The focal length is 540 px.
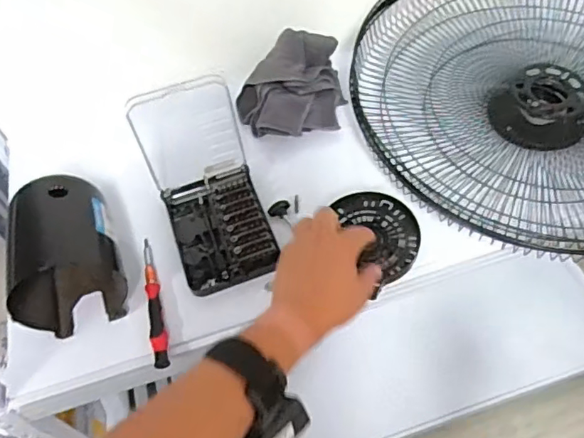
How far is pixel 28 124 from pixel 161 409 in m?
0.57

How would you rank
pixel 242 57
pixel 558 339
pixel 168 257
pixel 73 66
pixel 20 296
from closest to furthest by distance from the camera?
pixel 20 296
pixel 168 257
pixel 73 66
pixel 242 57
pixel 558 339

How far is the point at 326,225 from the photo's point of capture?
1.705 feet

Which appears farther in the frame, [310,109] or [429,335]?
[429,335]

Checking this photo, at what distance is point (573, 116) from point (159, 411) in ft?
1.97

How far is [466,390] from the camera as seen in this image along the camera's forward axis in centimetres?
131.7

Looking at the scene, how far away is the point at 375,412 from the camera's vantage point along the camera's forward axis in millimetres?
1363

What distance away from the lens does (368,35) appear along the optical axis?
2.582 ft

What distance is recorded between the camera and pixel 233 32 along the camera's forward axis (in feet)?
2.66

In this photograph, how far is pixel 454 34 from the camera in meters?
0.79

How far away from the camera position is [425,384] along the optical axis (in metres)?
1.34

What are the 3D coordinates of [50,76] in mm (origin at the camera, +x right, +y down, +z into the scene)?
(-318, -188, 719)

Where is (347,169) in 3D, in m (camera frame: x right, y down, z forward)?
(0.074, -0.066, 0.715)

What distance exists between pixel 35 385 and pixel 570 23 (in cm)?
82.7

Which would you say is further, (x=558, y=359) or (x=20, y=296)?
(x=558, y=359)

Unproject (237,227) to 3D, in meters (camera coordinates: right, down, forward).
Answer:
(-0.062, 0.010, 0.626)

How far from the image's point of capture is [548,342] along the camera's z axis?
127.7cm

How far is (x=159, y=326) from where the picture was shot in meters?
0.58

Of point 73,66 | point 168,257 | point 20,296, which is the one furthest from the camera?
point 73,66

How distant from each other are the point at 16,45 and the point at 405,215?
0.53 meters

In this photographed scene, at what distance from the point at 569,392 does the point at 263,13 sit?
1134mm

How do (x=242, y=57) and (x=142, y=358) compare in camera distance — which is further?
(x=242, y=57)

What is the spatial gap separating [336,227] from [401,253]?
0.344 feet
